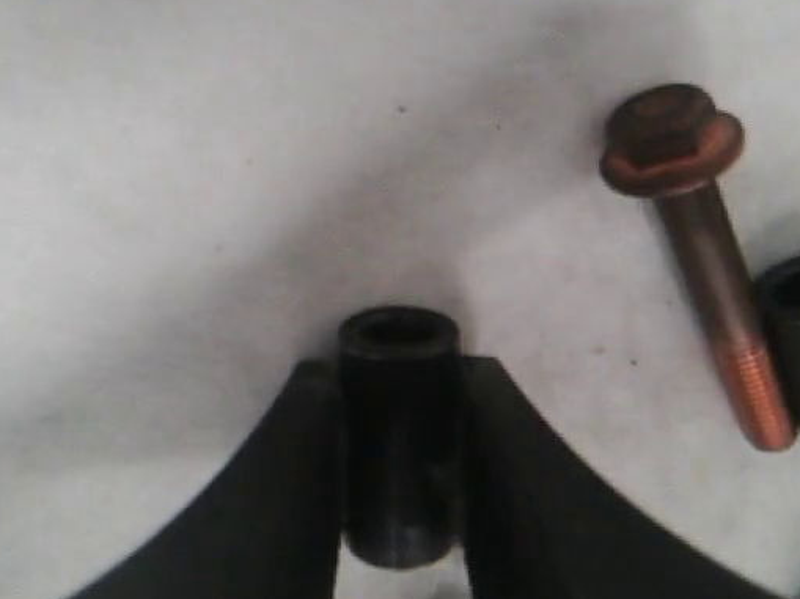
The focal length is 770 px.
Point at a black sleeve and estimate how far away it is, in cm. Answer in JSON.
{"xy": [400, 445], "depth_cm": 10.5}
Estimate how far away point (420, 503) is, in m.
0.11
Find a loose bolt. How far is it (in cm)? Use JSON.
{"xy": [692, 247], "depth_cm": 12.8}
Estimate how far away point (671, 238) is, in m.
0.13
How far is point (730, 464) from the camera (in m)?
0.16
